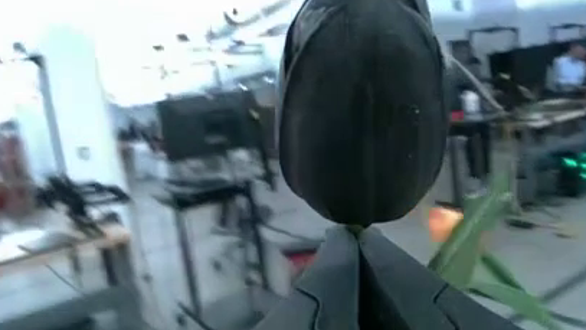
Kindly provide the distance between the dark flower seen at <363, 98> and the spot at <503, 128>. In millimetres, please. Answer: 4924 millimetres
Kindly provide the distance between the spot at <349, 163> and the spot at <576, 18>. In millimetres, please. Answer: 6363 millimetres
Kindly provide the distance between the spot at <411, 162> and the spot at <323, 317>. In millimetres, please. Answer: 46 millimetres
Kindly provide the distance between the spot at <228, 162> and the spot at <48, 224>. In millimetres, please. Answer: 1123 millimetres
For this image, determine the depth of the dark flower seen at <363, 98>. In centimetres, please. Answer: 9.2 centimetres
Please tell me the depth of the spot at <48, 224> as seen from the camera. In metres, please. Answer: 2.806 metres
